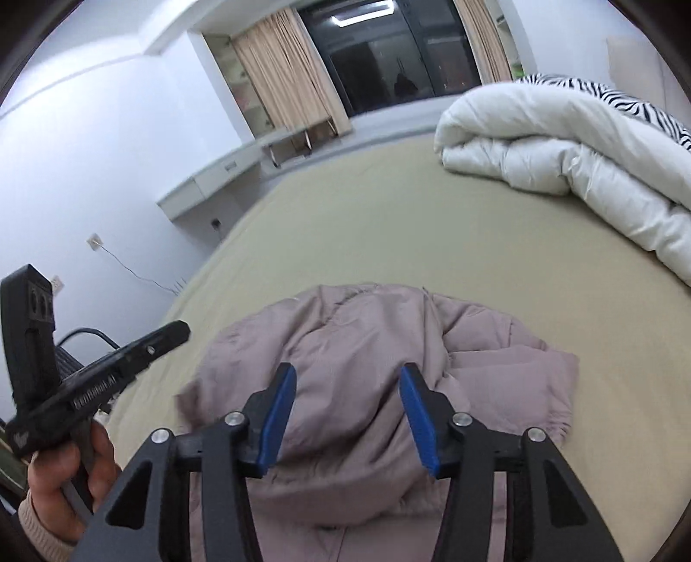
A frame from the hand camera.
What is the distance between the surface at (498, 436) and the surface at (382, 113), measured point to point? Round it. -> About 2.8 m.
How far does the surface at (382, 113) lie from the point of view of this shot? Round it. -> Estimated at 2.2 m.
What is the Euclidean distance between the surface at (343, 144) and the surface at (447, 235)? Round it. -> I get 1.8 m.
Depth-wise, the surface at (343, 144) or the surface at (534, 242): which comes first? -> The closer one is the surface at (534, 242).
Range to the surface at (187, 193)? Round it. -> The depth is 1.4 m.
camera to the surface at (396, 106) distance pls
Round it. -> Estimated at 2.1 m.
